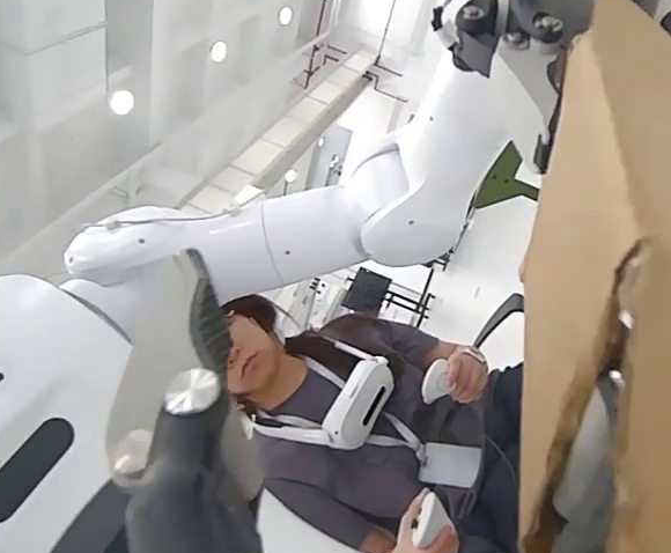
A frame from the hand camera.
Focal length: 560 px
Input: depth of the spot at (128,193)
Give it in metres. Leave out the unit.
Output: 5.79
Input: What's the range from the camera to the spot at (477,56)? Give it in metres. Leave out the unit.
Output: 0.19
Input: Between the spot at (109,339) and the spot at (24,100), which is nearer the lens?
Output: spot at (109,339)
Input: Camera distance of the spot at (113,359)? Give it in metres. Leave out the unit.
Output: 0.45
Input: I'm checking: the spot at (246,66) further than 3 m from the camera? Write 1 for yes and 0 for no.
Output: 1
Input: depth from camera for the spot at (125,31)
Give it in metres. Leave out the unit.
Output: 5.21
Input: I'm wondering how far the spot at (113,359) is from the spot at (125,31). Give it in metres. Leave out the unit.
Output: 5.58
